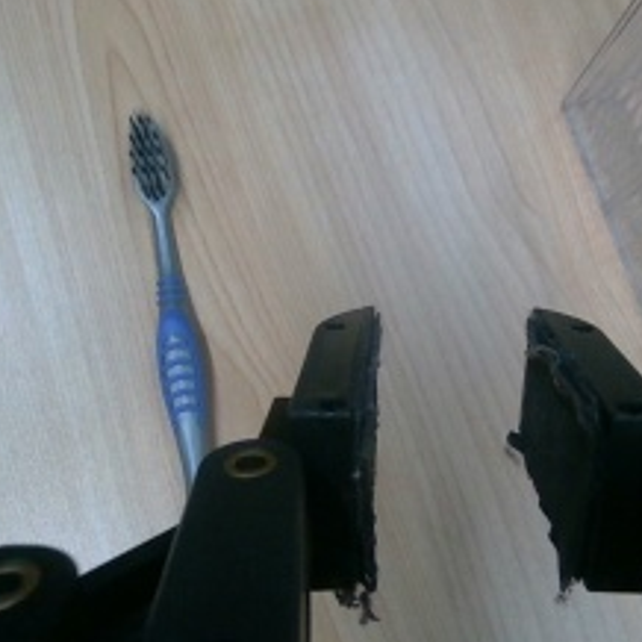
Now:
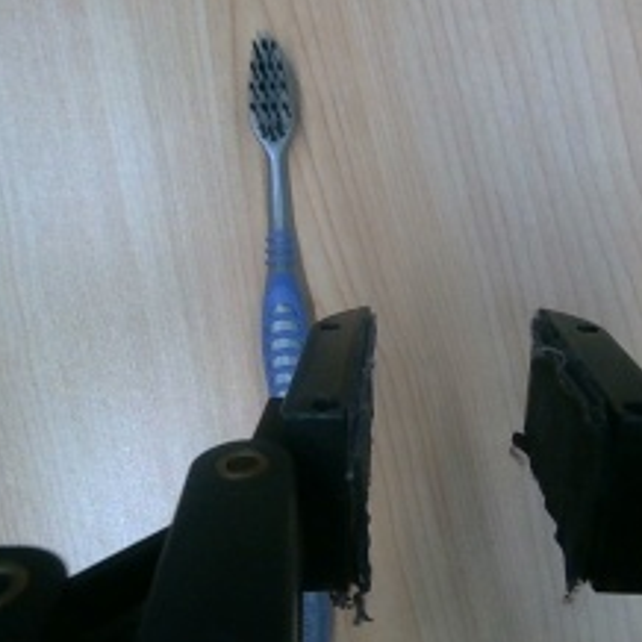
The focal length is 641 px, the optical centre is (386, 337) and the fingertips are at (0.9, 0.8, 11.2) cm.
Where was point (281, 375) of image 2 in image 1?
[179, 399]
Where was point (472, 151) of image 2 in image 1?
[333, 195]
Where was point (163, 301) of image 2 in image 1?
[65, 349]
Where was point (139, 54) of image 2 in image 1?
[31, 140]
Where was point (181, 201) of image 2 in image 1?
[76, 260]
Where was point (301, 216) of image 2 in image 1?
[188, 262]
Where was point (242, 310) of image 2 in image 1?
[140, 349]
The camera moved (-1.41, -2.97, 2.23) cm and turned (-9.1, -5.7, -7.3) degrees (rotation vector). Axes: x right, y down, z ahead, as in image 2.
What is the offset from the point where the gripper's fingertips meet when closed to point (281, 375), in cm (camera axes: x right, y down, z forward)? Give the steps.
In image 1: (179, 399)
Lens distortion: small
With the camera's turn undone = (179, 399) rotated by (9.1, 5.7, 7.3) degrees = (248, 275)
Parallax in y = 275 - 375 = -100 px
Pixels from centre = 275 - 337 = -62 px
Depth = (focal length · move down - pixels from centre · move ahead) / parallax = (641 · (-2.97) - (-62) · 2.23) / (-100) = (-1903.77 - (-138.26)) / (-100) = -1765.51 / (-100) = 17.7 cm
Right of the camera = (x - centre x) · depth / focal length = (281 - 386) · 17.7 / 641 = -2.9 cm
Down from the camera = (y - centre y) · depth / focal length = (375 - 337) · 17.7 / 641 = 1.0 cm
Offset = (right, down, depth) - fingertips = (-2.9, 1.0, 17.7) - (0.9, 0.8, 11.2) = (-3.8, 0.2, 6.5) cm
Would the fingertips close on that exact spot? no
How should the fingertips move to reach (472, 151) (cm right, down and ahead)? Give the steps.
In image 1: (333, 195)
Lens distortion: small
With the camera's turn undone = (333, 195) rotated by (9.1, 5.7, 7.3) degrees = (422, 82)
Parallax in y = 82 - 151 = -69 px
Pixels from centre = 82 - 337 = -255 px
Depth = (focal length · move down - pixels from centre · move ahead) / parallax = (641 · (-2.97) - (-255) · 2.23) / (-69) = (-1903.77 - (-568.65)) / (-69) = -1335.12 / (-69) = 19.3 cm
Right of the camera = (x - centre x) · depth / focal length = (472 - 386) · 19.3 / 641 = 2.6 cm
Down from the camera = (y - centre y) · depth / focal length = (151 - 337) · 19.3 / 641 = -5.6 cm
Offset = (right, down, depth) - fingertips = (2.6, -5.6, 19.3) - (0.9, 0.8, 11.2) = (1.7, -6.4, 8.1) cm
Would the fingertips close on that exact spot? no
